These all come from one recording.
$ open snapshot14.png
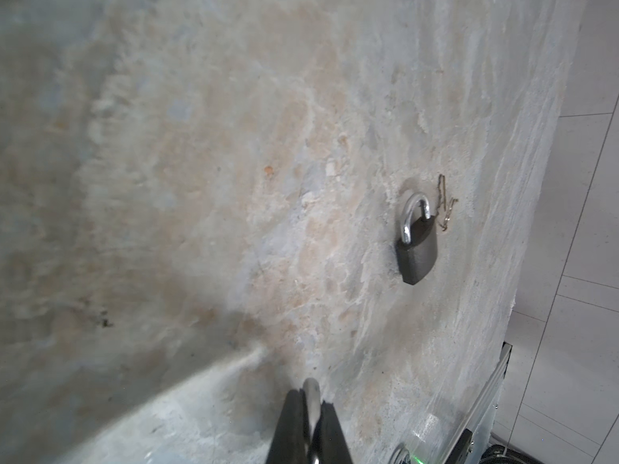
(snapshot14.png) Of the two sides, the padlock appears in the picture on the right.
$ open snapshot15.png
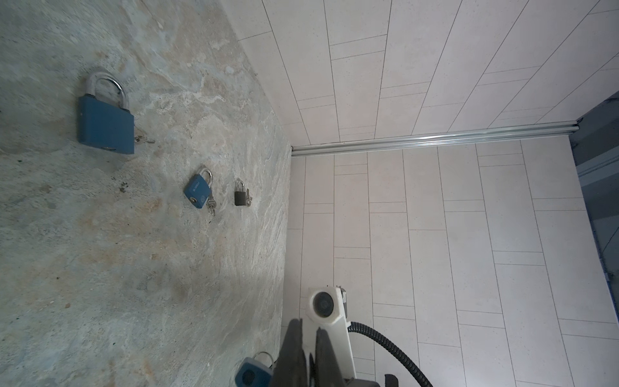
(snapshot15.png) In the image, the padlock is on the left.
